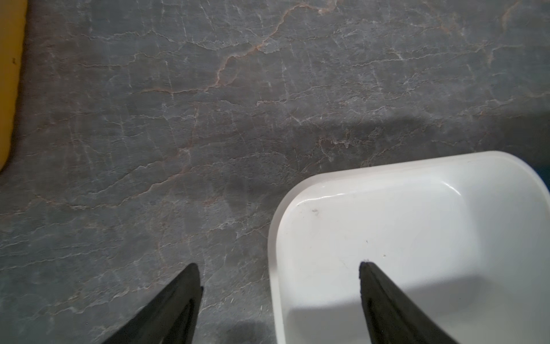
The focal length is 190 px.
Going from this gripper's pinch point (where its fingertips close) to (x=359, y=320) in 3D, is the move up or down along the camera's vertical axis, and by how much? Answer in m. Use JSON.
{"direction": "down", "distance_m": 0.091}

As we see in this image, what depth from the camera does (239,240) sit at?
0.622 ft

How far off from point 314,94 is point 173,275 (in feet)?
0.751

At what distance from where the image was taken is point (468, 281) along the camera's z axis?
208 millimetres

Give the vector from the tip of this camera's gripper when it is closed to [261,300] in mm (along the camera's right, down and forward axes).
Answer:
(-16, 68, 87)

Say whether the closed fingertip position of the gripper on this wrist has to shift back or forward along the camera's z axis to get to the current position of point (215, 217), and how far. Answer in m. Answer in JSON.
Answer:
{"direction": "forward", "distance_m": 0.095}

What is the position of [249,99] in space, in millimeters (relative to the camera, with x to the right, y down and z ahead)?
(-31, -71, 216)

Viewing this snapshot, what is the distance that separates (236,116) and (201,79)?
55 mm

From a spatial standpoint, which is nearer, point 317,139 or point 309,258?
point 309,258

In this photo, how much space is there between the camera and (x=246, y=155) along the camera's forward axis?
0.672ft

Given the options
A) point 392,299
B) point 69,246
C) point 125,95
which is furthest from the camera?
point 125,95

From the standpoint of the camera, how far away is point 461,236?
215 millimetres

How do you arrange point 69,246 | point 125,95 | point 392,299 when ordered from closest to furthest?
1. point 392,299
2. point 69,246
3. point 125,95

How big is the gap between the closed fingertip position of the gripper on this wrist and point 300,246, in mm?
105

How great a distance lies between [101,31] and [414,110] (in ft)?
1.214

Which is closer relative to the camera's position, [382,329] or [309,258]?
[382,329]

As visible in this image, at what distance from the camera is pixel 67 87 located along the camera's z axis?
195 millimetres

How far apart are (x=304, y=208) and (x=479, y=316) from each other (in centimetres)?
21.4

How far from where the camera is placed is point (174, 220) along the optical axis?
186mm

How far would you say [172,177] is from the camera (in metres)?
0.192

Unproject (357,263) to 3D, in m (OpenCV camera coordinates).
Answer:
(0.083, 0.092, 0.198)

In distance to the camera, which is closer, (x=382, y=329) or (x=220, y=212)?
(x=382, y=329)

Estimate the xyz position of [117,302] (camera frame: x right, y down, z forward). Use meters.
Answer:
(-0.141, 0.112, 0.169)

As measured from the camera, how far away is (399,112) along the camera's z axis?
23.5 centimetres

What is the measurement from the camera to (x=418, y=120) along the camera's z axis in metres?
0.236

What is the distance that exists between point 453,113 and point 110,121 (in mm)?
396

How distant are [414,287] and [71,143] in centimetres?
37.0
